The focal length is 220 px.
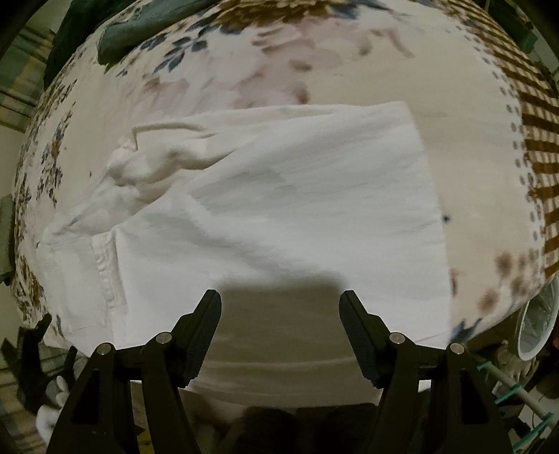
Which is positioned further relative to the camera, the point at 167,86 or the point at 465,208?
the point at 167,86

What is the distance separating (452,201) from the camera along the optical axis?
138 millimetres

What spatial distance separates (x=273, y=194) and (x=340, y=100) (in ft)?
0.298

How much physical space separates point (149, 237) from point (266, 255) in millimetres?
124

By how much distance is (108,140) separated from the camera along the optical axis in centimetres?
20.0

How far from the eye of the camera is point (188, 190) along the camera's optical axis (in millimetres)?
171

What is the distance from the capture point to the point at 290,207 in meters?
0.152

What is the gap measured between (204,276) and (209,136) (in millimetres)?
119

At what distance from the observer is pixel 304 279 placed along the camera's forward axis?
0.152m

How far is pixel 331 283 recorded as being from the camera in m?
0.147

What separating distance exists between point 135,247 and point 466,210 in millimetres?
314

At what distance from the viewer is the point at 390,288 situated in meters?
0.136

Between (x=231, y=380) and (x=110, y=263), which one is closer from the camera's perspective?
(x=231, y=380)

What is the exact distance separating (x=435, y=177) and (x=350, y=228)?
0.085 meters

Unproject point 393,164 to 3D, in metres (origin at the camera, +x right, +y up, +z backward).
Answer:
(0.080, 0.045, -0.136)

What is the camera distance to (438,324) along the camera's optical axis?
0.121m

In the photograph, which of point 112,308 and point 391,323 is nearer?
point 391,323

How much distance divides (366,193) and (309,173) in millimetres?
41

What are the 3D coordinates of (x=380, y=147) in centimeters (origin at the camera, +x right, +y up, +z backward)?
(7.0, 5.6, -13.5)

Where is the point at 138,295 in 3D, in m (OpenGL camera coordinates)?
(-0.150, -0.071, -0.191)

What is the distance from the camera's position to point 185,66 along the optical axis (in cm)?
17.6
